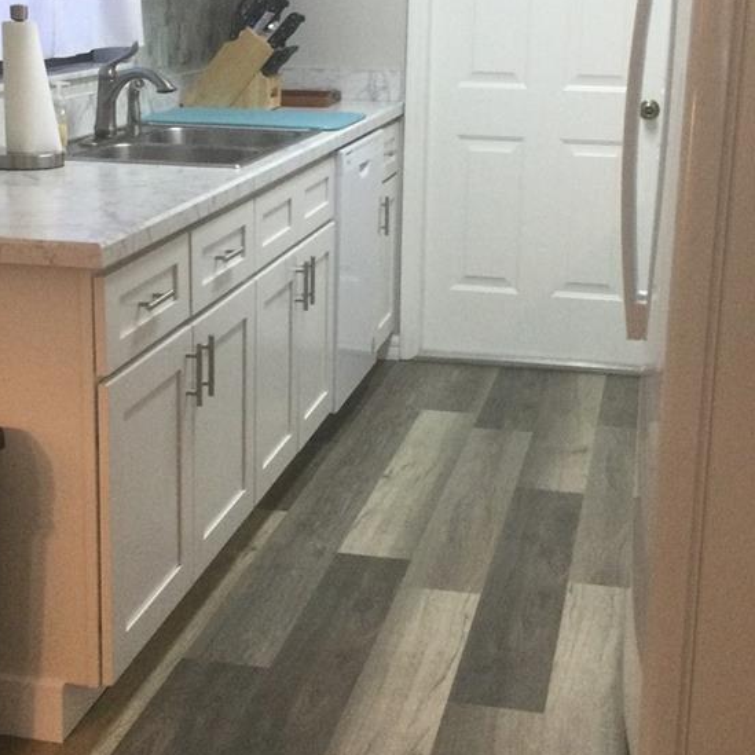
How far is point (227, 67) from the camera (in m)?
4.739
